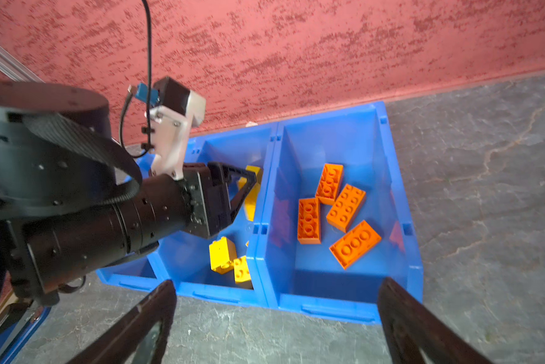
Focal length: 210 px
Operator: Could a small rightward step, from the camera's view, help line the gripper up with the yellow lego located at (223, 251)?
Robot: no
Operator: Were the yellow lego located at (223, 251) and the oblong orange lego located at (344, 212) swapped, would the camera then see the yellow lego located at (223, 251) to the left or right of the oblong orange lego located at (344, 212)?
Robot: right
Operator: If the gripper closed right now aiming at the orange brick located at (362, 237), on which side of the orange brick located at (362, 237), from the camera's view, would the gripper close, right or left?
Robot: left
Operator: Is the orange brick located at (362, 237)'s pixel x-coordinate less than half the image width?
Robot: no
